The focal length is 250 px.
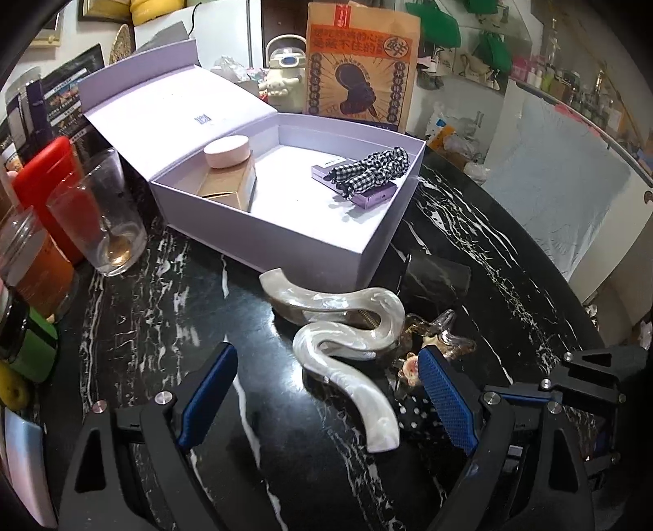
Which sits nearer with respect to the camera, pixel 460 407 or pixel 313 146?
pixel 460 407

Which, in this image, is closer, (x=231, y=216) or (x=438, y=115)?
(x=231, y=216)

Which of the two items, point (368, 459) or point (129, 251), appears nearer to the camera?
point (368, 459)

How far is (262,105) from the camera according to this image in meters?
0.303

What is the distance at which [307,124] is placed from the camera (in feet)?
1.013

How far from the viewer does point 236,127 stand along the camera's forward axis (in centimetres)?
26.5

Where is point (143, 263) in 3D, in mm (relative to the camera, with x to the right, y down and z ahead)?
(-181, -13, 202)

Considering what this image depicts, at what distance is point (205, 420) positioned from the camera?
0.073 metres

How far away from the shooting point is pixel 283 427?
12.7 centimetres

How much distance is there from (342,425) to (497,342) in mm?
135

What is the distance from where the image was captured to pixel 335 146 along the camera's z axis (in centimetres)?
31.7

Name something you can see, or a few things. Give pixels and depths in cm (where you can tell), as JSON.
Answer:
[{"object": "paper bag", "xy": [359, 65], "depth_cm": 24.8}, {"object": "gold carton", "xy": [229, 184], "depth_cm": 20.8}, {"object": "open lilac box", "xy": [285, 244], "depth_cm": 15.8}, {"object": "black marble table", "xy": [163, 326], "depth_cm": 16.3}, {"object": "gingham scrunchie", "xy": [367, 167], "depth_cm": 23.6}, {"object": "glass", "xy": [106, 216]}]

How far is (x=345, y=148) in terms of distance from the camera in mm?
311

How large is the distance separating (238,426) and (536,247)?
361mm

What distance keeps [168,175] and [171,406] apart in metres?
0.234

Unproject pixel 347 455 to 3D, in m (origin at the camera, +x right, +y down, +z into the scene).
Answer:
(0.013, 0.103, 0.117)

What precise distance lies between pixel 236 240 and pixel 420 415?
0.178 m

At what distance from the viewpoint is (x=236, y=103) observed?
28.0 centimetres
